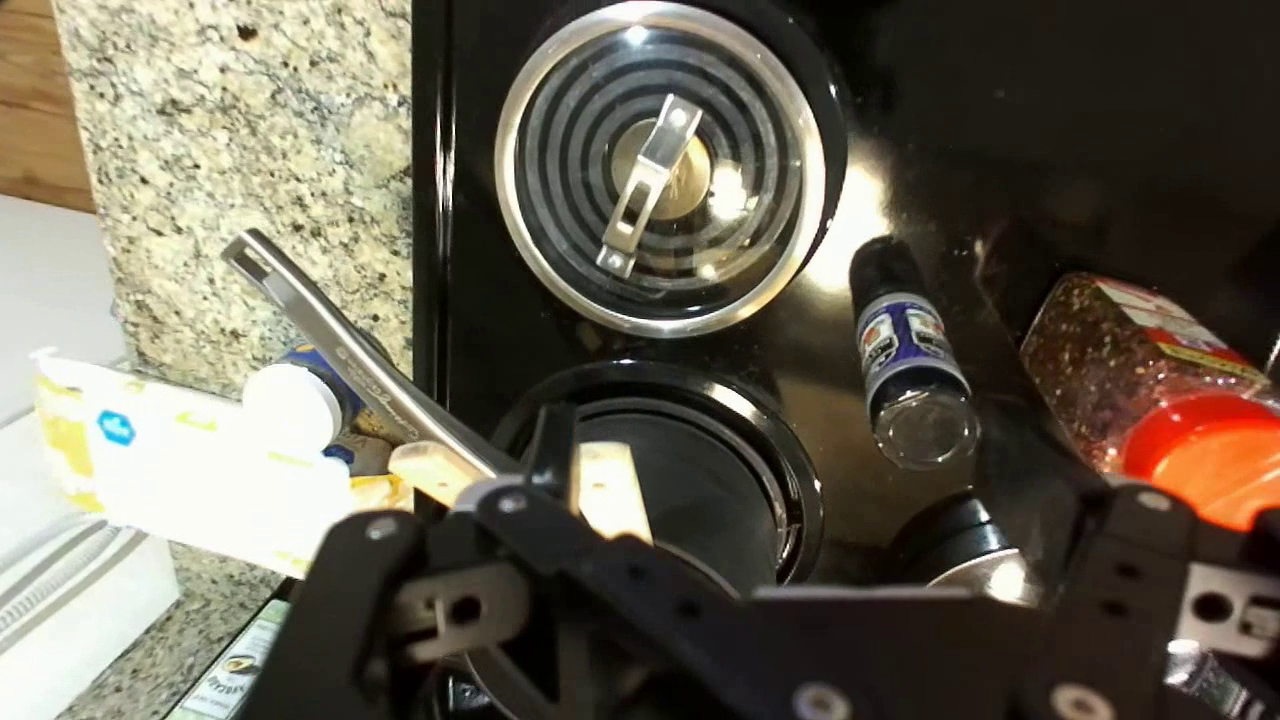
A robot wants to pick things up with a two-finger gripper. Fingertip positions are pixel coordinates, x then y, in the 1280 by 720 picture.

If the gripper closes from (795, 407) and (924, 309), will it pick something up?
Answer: No

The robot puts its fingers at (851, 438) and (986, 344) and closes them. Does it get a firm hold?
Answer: Yes

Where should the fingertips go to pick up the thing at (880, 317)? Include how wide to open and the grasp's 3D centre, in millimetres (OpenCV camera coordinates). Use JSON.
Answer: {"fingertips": [[843, 411], [992, 378]], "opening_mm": 66, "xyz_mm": [125, 15, 340]}

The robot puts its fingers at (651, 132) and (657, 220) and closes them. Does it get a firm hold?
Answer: No

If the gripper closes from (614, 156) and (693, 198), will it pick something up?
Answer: Yes

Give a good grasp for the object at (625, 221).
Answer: [[622, 155], [690, 188]]

